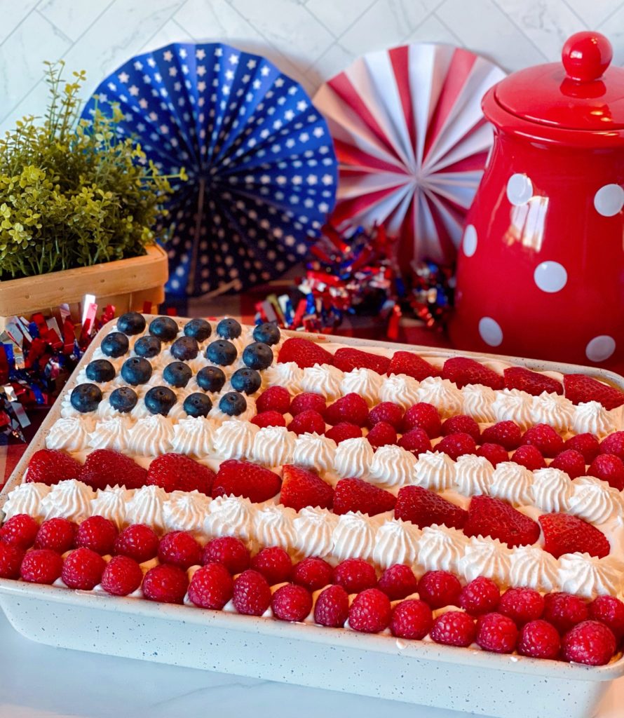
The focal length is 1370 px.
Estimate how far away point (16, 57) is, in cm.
105.7
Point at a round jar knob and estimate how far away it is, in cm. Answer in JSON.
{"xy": [587, 56], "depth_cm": 91.6}
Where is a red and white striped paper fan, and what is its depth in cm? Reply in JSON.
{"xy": [411, 142], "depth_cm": 108.0}
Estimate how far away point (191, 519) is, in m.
0.801
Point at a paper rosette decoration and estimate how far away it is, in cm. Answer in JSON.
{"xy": [228, 159], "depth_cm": 107.5}
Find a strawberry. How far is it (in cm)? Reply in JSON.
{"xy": [500, 522], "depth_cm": 80.8}
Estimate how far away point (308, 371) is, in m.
0.917
